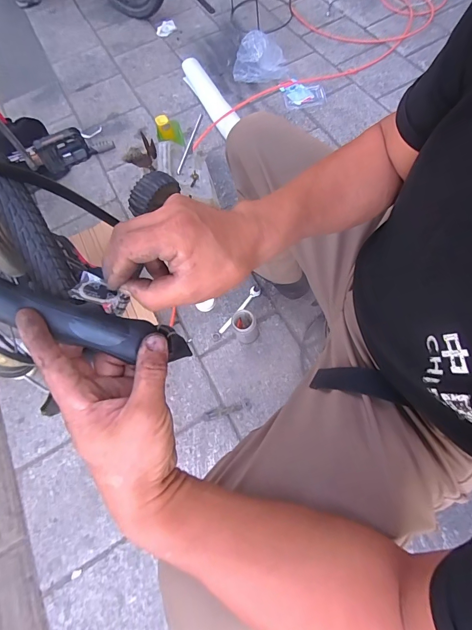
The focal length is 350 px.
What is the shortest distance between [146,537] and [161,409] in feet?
0.285

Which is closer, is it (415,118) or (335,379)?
(415,118)

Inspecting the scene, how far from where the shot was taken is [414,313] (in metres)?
0.307

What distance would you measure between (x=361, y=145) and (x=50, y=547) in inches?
39.27

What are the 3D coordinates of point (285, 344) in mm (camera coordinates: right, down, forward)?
(133, 62, 939)

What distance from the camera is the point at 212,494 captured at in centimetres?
32.8

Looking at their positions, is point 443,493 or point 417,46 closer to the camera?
point 443,493

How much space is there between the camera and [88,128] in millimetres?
1223

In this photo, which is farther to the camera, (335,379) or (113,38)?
(113,38)

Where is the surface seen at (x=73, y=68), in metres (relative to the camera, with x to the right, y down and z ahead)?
(-0.680, -1.041, 1.312)

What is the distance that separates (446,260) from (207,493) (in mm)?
272

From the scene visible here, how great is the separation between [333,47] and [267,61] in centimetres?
30.5

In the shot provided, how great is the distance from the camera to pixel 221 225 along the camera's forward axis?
0.291m

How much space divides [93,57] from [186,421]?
58.97 inches

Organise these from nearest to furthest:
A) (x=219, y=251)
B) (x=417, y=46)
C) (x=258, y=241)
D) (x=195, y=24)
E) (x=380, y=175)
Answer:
(x=219, y=251)
(x=258, y=241)
(x=380, y=175)
(x=417, y=46)
(x=195, y=24)

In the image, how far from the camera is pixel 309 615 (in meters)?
0.281

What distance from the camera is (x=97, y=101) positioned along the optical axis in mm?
1264

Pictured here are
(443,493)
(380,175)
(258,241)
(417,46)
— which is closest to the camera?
(258,241)

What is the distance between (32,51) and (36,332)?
5.828ft

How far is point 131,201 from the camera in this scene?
439 mm

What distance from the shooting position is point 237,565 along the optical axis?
0.970 feet

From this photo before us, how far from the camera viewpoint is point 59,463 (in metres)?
0.923

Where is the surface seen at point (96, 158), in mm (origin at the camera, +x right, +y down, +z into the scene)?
(-496, -569, 1176)
